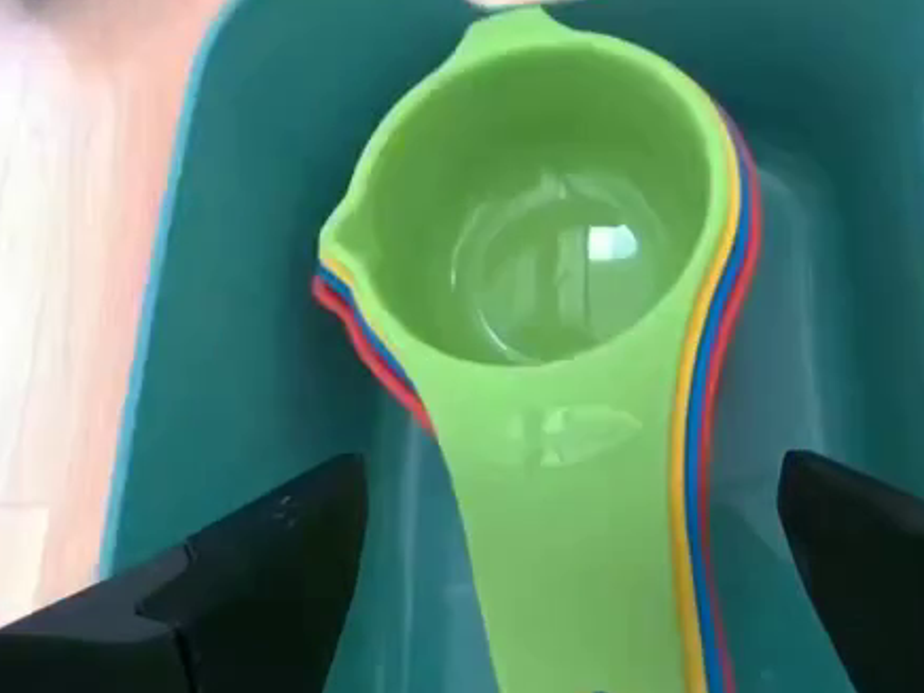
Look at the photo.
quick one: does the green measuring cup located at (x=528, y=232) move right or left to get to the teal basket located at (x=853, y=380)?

right

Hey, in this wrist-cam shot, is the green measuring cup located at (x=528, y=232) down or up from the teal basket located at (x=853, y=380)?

up

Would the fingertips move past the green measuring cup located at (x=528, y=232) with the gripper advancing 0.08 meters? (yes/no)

yes

